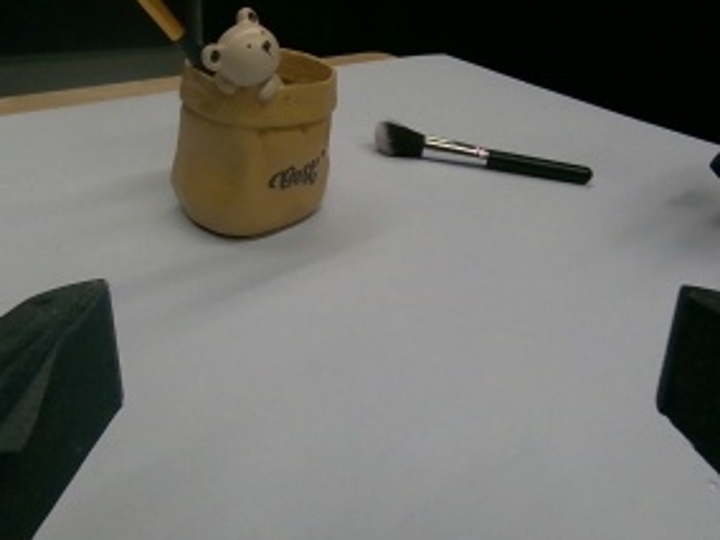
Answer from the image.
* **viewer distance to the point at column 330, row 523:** 161 mm
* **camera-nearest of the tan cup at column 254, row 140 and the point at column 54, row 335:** the point at column 54, row 335
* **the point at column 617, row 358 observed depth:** 243 mm
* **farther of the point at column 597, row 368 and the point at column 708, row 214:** the point at column 708, row 214
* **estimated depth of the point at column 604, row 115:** 557 mm
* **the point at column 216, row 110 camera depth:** 247 mm
